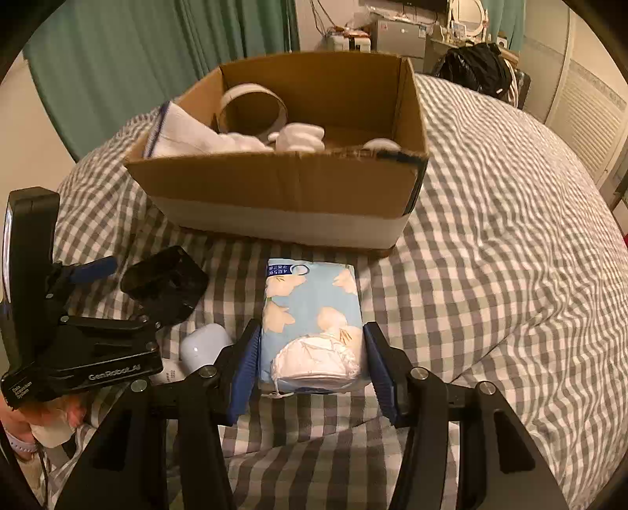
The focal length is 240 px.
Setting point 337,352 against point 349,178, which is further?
point 349,178

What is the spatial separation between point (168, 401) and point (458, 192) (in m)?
0.283

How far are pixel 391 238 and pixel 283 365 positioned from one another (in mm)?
127

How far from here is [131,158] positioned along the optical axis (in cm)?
13.8

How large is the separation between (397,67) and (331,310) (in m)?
0.264

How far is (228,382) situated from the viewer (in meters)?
0.068

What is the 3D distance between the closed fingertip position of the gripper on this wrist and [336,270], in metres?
0.035

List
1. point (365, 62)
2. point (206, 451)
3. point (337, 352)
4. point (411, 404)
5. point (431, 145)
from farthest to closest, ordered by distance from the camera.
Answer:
point (431, 145) → point (365, 62) → point (337, 352) → point (411, 404) → point (206, 451)

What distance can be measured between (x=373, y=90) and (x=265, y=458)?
36.9 centimetres

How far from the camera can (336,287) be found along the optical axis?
0.125m

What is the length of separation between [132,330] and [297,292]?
121mm

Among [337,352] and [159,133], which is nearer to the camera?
[337,352]

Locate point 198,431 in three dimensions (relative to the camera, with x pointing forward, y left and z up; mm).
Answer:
(47, 29, -44)

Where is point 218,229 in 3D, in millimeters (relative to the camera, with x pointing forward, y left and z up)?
(208, 82, 31)

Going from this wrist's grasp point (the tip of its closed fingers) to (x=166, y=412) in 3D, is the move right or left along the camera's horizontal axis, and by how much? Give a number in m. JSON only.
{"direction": "left", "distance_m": 0.047}

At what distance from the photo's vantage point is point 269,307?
0.116 metres

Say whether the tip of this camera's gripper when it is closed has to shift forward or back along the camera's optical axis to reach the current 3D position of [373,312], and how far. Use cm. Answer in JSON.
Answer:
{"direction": "forward", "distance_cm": 4.2}

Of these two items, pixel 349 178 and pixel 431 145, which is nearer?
pixel 349 178

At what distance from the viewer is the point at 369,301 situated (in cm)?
17.6

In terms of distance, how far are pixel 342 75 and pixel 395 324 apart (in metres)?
0.270

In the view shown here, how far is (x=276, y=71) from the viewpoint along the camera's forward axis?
8.59 inches

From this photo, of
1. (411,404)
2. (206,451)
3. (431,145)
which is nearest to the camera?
(206,451)

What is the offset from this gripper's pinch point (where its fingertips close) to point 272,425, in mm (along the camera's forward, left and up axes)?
(13, 27, -79)

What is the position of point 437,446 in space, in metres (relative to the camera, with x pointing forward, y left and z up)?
(0.041, -0.032, -0.046)

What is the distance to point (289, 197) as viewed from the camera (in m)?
0.154

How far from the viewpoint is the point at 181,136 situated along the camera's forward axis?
0.545ft

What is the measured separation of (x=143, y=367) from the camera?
0.123 meters
